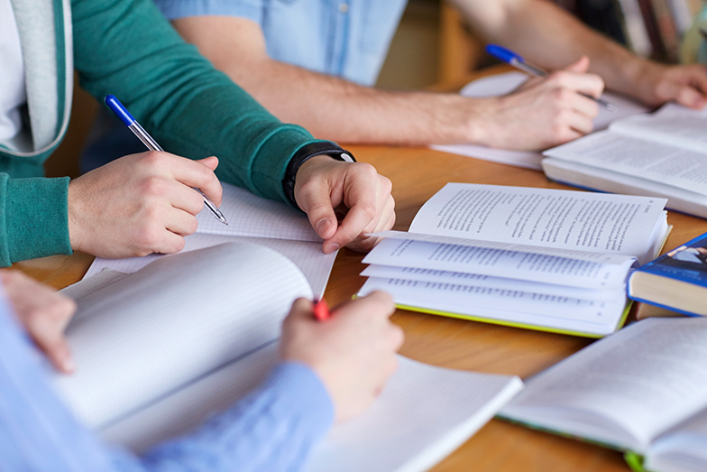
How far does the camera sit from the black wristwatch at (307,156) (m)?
0.786 m

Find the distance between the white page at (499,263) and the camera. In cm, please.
64.8 cm

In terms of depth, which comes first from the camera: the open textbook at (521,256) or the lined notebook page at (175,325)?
the lined notebook page

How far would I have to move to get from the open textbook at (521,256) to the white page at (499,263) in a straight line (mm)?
19 mm

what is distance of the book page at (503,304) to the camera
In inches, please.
25.0 in

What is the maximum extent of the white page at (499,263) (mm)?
173 mm

